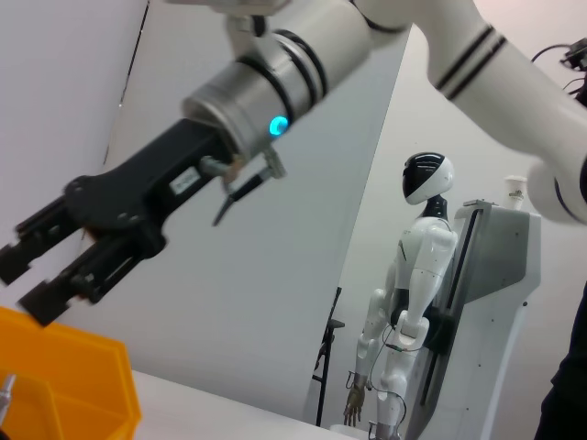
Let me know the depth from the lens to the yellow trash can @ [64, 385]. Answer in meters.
Depth: 0.512 meters.

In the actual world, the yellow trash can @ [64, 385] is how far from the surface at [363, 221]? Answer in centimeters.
About 218.2 centimeters apart.

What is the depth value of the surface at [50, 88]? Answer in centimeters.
Roughly 65.8 centimeters from the viewpoint.

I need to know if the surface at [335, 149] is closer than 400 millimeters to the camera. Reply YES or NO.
NO

